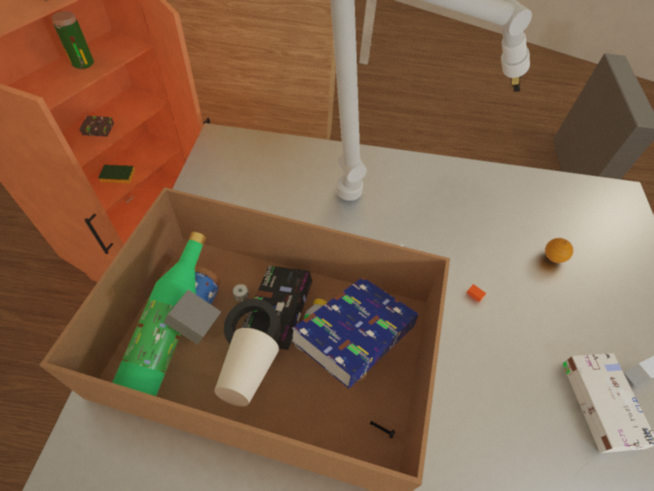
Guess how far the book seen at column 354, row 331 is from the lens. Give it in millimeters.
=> 758 mm
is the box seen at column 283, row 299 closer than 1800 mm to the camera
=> Yes
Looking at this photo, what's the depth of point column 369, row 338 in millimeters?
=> 748 mm
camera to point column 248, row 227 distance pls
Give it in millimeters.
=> 919 mm
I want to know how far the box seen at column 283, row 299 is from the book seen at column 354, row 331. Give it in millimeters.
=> 195 mm
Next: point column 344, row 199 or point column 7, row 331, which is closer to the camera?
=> Point column 344, row 199
